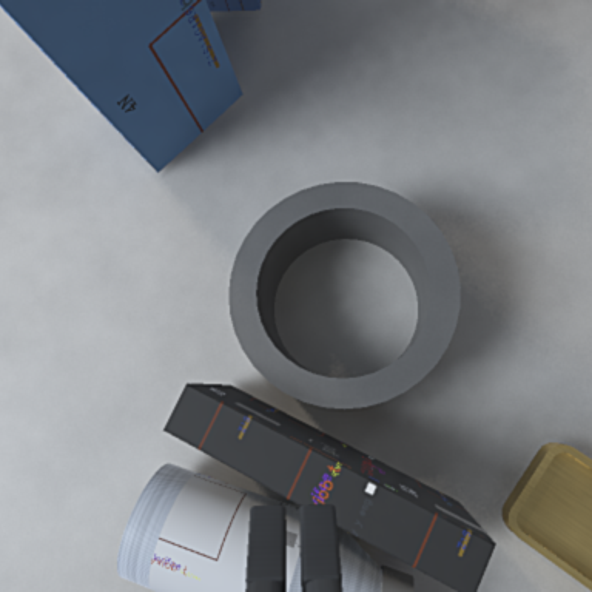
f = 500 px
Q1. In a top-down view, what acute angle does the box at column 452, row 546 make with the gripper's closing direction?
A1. 27°

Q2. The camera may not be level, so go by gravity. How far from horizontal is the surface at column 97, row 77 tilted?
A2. 90°

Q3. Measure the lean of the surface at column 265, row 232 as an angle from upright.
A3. 90°

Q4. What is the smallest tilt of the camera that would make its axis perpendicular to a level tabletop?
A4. 13°

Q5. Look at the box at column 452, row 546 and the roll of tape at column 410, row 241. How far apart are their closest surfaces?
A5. 1.2 cm

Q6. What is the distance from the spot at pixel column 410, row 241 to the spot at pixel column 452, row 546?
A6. 12.1 cm

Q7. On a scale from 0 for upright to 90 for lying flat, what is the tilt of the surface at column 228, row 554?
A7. 75°

